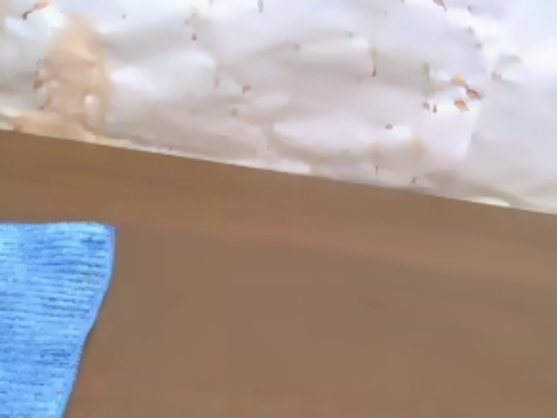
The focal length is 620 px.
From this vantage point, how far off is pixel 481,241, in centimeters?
~58.6 cm
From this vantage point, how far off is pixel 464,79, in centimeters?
~61.5 cm
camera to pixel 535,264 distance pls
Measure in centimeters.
~56.9 cm
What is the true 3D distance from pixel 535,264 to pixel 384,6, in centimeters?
~26.6 cm
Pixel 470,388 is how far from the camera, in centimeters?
~39.6 cm
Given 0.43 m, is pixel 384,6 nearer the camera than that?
no
